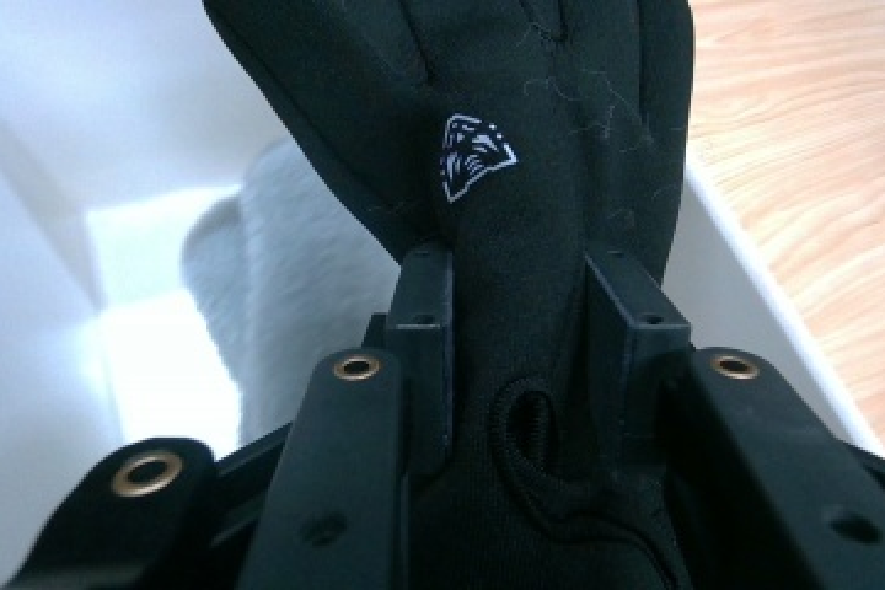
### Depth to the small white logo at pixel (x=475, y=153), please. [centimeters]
10.3 cm

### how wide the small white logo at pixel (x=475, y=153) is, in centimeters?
1.3 cm

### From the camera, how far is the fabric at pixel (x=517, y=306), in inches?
3.7 in

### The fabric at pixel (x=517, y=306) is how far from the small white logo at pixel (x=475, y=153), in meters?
0.031 m

